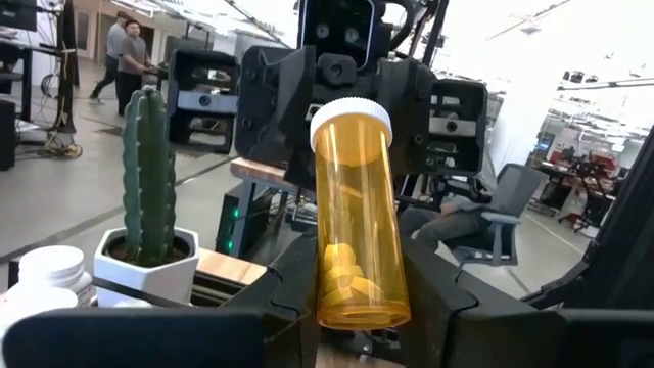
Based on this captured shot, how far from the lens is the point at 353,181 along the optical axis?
93mm

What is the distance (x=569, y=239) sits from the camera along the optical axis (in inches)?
184.88

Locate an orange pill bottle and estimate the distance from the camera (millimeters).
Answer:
(357, 216), 88 millimeters

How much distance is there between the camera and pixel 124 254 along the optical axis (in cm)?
46.0

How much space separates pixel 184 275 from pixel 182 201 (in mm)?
2769

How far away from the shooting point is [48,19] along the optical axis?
3.332 meters

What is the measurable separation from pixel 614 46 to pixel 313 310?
554.5 cm

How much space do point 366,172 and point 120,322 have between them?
70 mm

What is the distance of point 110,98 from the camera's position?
5015 millimetres

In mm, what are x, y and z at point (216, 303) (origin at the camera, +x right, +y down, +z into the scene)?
(-201, 207, 586)

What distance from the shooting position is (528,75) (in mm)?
4366

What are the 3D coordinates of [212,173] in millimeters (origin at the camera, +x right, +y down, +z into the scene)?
(-1384, -160, 3910)

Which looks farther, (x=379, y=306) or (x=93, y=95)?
(x=93, y=95)

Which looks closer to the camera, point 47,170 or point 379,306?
point 379,306

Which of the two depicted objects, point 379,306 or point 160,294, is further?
point 160,294

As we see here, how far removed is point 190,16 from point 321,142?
5.671 m

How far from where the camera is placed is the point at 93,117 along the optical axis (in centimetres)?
457.5

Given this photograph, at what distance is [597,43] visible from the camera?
159.75 inches
